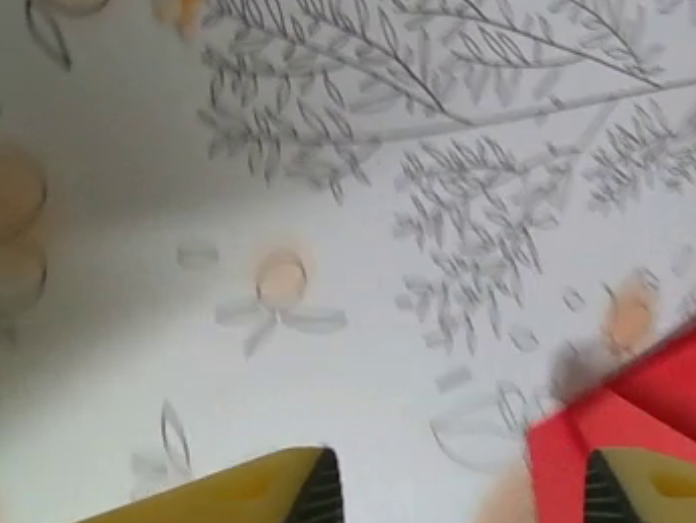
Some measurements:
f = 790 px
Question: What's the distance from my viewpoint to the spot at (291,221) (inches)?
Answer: I'd estimate 5.0 inches.

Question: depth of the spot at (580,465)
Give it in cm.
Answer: 16.5 centimeters from the camera.

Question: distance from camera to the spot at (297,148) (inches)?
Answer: About 4.9 inches.

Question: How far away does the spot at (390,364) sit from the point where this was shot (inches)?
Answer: Approximately 5.6 inches.

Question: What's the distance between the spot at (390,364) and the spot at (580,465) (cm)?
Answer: ~5.4 centimeters

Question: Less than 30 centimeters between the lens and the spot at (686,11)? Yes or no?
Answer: yes

